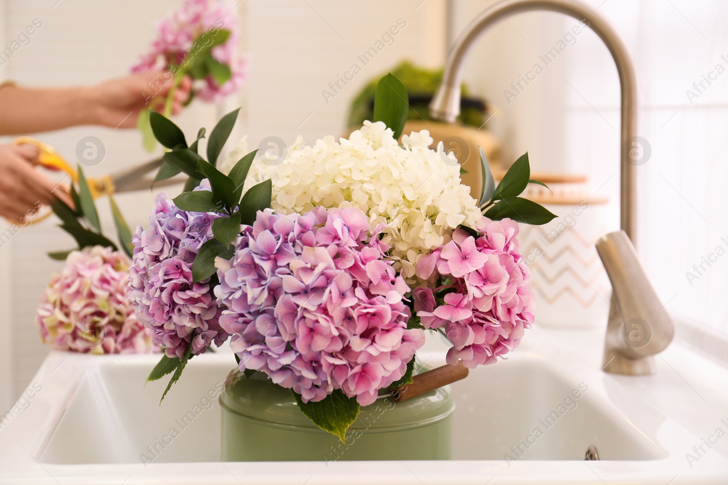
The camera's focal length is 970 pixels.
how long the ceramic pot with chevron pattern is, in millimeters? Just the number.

168

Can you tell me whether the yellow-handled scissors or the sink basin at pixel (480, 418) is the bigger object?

sink basin

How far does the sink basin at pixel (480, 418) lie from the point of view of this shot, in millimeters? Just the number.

880

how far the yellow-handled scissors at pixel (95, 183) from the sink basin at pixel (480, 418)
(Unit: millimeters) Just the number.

598

